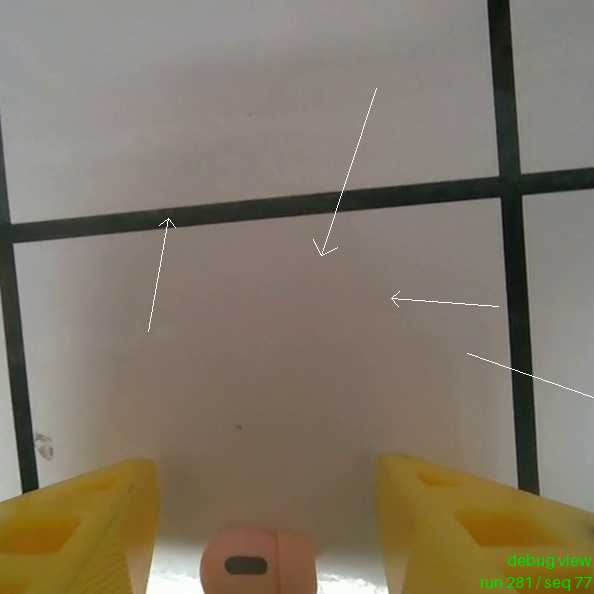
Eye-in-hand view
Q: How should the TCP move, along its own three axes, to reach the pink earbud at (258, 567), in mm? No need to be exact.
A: 1 millimeter to the left, 8 millimeters down and 12 millimeters back in the gripper frame.
